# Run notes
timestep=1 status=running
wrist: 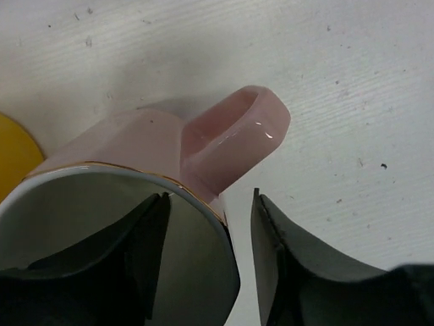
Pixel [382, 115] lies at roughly 20.1 cm from the camera.
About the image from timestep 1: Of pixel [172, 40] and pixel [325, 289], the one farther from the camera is pixel [172, 40].
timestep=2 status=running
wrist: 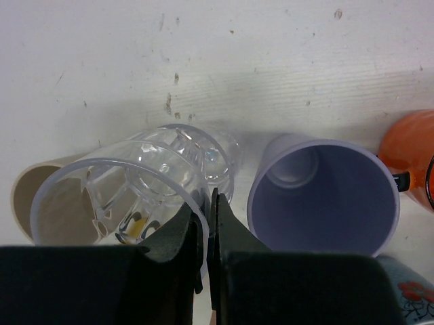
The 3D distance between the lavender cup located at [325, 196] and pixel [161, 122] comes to 17.8 cm.
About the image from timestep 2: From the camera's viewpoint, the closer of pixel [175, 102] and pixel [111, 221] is pixel [111, 221].
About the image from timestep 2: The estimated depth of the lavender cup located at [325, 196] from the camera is 23.2 cm.
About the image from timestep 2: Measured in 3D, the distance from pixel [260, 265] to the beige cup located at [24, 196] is 23.5 cm.
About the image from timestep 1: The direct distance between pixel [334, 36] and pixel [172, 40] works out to 9.1 cm.
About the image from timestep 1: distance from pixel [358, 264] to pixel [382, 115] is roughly 14.5 cm
